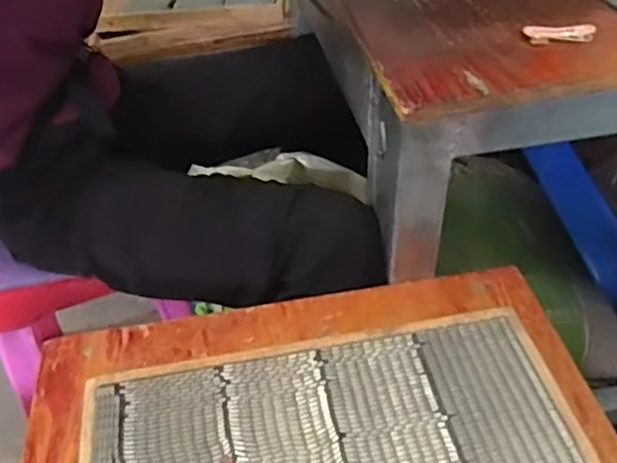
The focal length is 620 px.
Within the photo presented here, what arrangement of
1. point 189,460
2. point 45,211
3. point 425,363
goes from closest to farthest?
point 189,460 → point 425,363 → point 45,211

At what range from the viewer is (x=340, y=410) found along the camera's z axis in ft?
1.732

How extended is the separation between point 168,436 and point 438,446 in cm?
22.0

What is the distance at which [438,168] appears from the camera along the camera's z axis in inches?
21.97

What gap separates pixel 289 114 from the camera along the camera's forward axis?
3.069 ft

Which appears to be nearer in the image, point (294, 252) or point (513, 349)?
point (513, 349)

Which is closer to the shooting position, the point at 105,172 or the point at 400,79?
the point at 400,79

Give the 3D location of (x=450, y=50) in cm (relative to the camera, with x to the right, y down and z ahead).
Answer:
(12.7, -16.3, 56.4)

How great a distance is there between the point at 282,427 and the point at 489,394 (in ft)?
0.577

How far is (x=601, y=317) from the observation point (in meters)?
1.015

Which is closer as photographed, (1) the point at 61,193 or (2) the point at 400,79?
(2) the point at 400,79

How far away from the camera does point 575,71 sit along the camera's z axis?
528 mm

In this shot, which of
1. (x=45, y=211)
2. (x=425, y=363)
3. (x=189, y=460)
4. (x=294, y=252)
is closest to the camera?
(x=189, y=460)

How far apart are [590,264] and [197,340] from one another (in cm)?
59.7

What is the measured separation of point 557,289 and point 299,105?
18.87 inches

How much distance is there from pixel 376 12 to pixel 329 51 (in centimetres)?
13.0

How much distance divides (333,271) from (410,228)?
3.73 inches

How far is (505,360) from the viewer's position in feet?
1.831

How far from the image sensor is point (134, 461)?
49.5 centimetres

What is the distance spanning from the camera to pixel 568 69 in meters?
0.531

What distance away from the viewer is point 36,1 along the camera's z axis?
579mm

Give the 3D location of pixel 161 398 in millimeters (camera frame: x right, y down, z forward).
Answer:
(-130, 147, 538)

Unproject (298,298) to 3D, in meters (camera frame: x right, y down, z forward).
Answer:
(-0.011, 0.071, 0.662)
